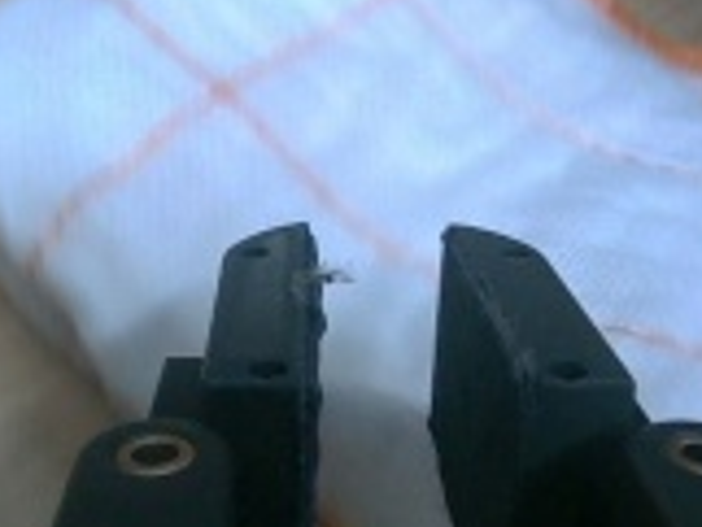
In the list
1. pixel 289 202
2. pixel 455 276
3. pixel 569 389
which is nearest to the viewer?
pixel 569 389

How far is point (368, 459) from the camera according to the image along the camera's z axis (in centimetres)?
10.2

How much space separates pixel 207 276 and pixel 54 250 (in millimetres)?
19

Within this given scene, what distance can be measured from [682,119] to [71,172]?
0.359 feet

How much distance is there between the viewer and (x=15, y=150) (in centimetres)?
12.1

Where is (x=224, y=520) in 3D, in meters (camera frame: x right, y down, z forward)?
(-0.009, 0.018, 0.064)

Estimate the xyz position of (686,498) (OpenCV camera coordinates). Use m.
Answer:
(0.023, 0.016, 0.067)

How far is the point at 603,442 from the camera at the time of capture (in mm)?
76

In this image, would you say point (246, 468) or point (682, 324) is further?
point (682, 324)

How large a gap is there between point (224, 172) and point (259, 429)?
2.36 inches

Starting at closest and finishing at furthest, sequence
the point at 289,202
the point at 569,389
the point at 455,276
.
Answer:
the point at 569,389 → the point at 455,276 → the point at 289,202

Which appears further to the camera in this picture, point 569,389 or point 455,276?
point 455,276

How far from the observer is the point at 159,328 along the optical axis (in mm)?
116

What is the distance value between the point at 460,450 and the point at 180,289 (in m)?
0.045

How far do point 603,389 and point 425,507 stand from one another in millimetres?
32

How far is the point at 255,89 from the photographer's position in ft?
0.452

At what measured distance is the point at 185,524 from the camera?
0.208 ft

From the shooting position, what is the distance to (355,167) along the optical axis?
0.138m

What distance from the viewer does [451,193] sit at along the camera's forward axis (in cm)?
14.3

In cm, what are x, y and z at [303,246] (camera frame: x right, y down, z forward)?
(-0.5, -0.2, 9.8)

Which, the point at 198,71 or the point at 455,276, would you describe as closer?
the point at 455,276

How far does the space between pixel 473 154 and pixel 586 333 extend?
7.2 centimetres

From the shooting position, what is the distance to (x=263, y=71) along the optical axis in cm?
14.0
